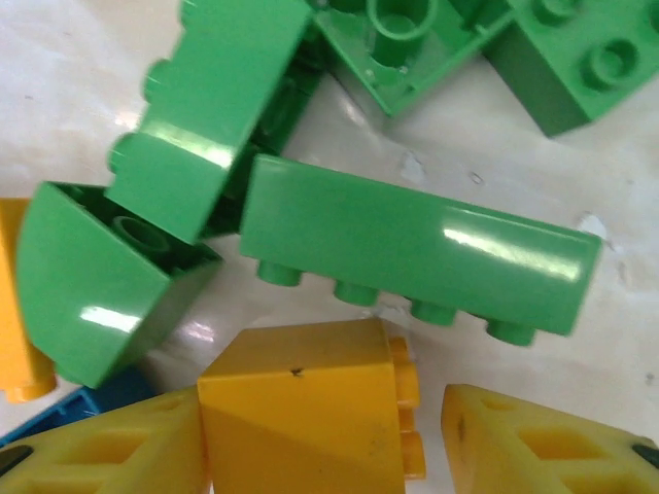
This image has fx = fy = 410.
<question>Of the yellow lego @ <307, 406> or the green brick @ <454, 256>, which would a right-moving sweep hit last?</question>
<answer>The green brick.</answer>
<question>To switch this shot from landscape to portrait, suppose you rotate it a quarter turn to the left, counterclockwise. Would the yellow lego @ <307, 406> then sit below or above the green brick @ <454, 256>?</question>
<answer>Below.</answer>
